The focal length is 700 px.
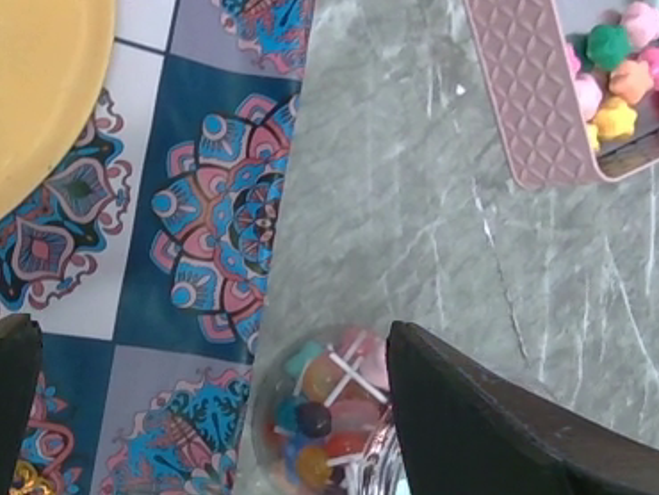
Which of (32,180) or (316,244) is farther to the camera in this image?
(316,244)

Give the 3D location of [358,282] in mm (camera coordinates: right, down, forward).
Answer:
(13, 16, 325)

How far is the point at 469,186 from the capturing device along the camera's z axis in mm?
355

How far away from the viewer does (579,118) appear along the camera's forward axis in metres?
0.322

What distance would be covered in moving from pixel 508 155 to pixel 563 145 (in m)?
0.035

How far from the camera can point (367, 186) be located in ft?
1.067

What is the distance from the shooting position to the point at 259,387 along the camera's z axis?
30.0 centimetres

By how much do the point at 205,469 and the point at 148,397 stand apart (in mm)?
38

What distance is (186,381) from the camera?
28.0 centimetres

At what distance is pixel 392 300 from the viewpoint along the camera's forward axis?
0.335 metres

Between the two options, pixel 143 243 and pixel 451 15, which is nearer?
pixel 143 243

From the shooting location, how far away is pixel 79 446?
0.854 ft

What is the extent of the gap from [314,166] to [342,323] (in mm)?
72

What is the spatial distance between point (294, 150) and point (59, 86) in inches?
4.13

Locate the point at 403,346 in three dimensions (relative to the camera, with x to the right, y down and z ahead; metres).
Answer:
(0.014, 0.019, 0.140)

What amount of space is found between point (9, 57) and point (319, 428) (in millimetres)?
178

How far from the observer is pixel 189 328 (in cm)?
28.0

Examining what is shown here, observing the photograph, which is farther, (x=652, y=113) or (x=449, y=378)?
(x=652, y=113)

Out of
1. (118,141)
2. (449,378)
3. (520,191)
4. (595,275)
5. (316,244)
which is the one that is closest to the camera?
(449,378)

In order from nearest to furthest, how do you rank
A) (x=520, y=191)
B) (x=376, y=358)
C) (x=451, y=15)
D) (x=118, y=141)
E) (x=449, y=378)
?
(x=449, y=378) < (x=118, y=141) < (x=376, y=358) < (x=451, y=15) < (x=520, y=191)

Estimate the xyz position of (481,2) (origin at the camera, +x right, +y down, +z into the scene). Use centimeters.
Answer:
(7.1, -11.6, 34.1)

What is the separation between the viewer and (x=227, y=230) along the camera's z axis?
0.283m

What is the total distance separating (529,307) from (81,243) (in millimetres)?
234
